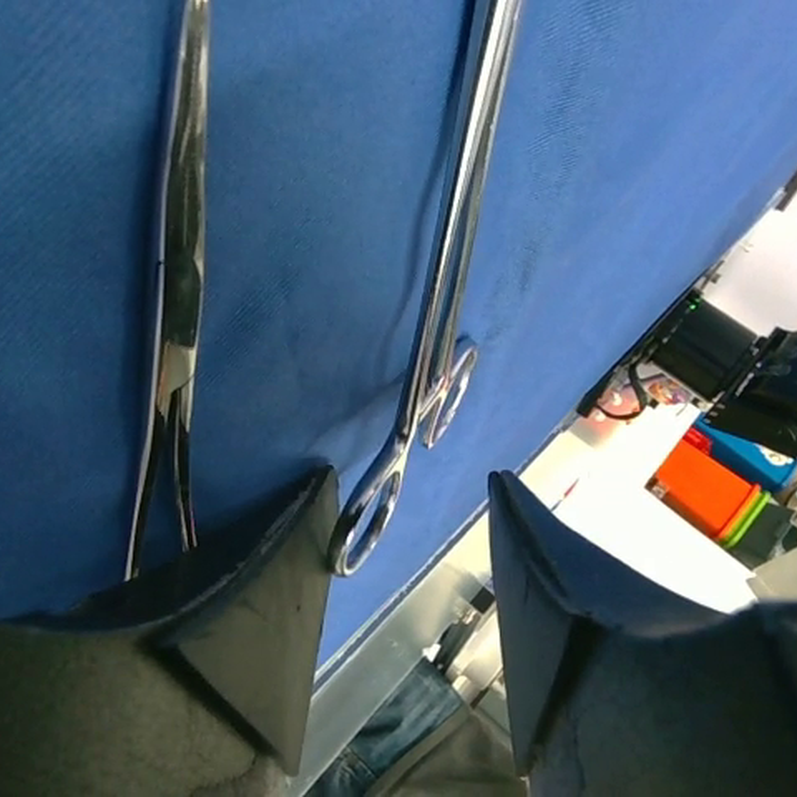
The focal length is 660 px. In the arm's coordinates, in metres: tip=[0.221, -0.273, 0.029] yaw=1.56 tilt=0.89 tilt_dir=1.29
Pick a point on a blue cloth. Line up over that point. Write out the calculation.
Blue cloth: pixel (42, 248)
Going straight down, the gripper lands at: (372, 446)
Error right in the picture ≈ -0.030 m
Error up in the picture ≈ 0.098 m
Picture right, in the arm's axes = (cos(yaw), sin(yaw)) = (cos(1.56), sin(1.56)) = (0.011, 1.000)
Picture up, in the arm's axes = (-sin(yaw), cos(yaw)) = (-1.000, 0.011)
Move = error right · picture right + error up · picture up = -0.030 · (0.011, 1.000) + 0.098 · (-1.000, 0.011) = (-0.098, -0.029) m
New position = tip + move = (0.221, -0.273) + (-0.098, -0.029) = (0.123, -0.302) m
Distance to move = √((-0.098)² + (-0.029)²) = 0.102 m
Lined up before the move (within 0.02 m)? 0.102 ≥ 0.02, so no
